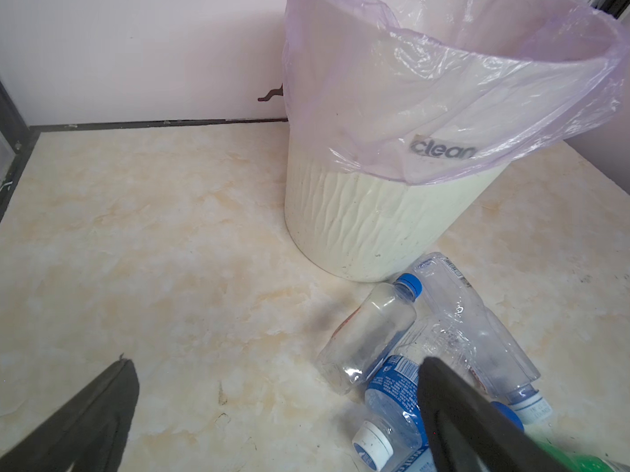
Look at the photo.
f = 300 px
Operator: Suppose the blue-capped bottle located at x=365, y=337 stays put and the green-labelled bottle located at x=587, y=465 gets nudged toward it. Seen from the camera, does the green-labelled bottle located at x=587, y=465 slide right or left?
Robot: left
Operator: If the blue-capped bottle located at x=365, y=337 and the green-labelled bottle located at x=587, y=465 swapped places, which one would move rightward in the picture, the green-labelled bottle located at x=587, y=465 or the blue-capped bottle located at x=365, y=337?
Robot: the blue-capped bottle
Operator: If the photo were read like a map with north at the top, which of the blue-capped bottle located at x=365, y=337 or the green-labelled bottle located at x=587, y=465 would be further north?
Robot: the blue-capped bottle
